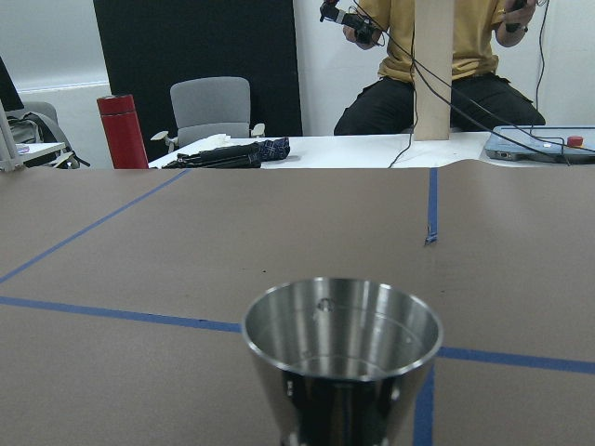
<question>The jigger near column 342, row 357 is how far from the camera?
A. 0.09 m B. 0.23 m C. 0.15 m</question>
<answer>B.</answer>
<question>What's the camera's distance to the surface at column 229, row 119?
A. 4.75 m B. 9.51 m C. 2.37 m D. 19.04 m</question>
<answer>C.</answer>
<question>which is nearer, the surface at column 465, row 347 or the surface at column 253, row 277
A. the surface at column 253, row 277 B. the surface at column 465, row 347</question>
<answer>B.</answer>
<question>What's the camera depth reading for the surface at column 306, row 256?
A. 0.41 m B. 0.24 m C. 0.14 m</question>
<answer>A.</answer>
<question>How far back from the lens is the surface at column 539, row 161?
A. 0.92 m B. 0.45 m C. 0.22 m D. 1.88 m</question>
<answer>A.</answer>
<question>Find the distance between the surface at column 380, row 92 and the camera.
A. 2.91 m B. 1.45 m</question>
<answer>B.</answer>
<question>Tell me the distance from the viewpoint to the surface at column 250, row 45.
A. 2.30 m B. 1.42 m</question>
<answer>A.</answer>
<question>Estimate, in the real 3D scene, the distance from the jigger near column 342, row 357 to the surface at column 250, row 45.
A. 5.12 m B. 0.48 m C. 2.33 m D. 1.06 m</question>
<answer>C.</answer>
